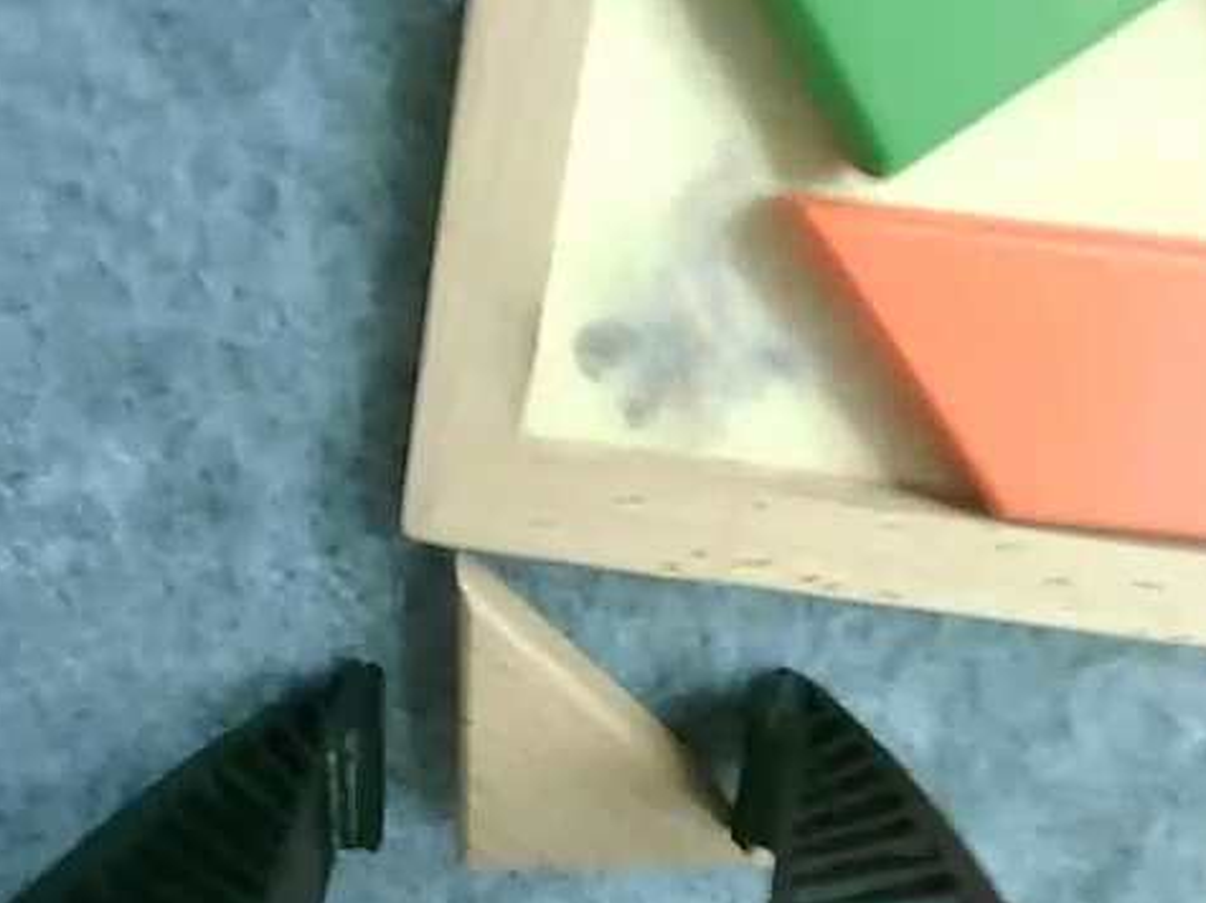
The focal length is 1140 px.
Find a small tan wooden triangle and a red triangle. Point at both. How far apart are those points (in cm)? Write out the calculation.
Small tan wooden triangle: at (575, 777), depth ≈ 11.4 cm
Red triangle: at (1072, 356), depth ≈ 9.7 cm
Difference across the image ≈ 5.7 cm
Depth difference = 11.4 - 9.7 = 1.7 cm
Distance = √(difference across the image² + depth difference²) = √(5.7² + 1.7²) = 5.9 cm
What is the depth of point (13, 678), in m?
0.118
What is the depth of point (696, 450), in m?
0.107
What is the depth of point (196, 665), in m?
0.118
